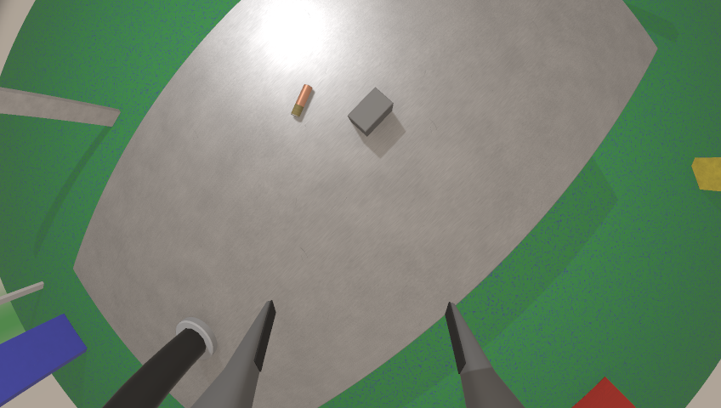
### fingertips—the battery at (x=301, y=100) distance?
I'd put it at 35.5 cm.

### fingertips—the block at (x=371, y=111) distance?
I'd put it at 29.3 cm.

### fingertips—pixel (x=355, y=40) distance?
I'd put it at 41.2 cm.

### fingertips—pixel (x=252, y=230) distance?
I'd put it at 36.0 cm.

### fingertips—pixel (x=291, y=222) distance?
I'd put it at 32.8 cm.

